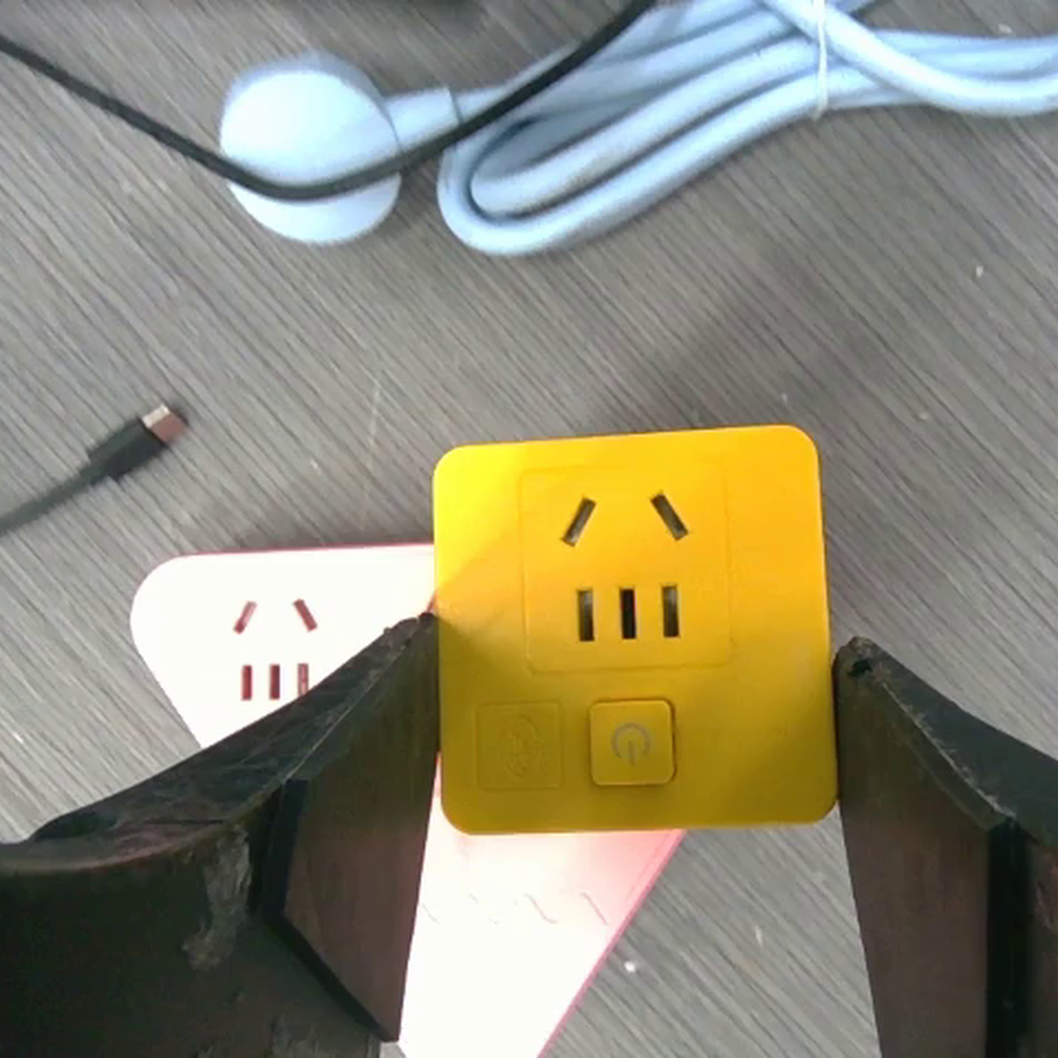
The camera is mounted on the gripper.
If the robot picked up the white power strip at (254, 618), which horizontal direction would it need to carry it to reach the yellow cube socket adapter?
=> right
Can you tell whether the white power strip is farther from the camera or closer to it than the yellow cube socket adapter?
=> farther
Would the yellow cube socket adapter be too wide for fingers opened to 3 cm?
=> yes
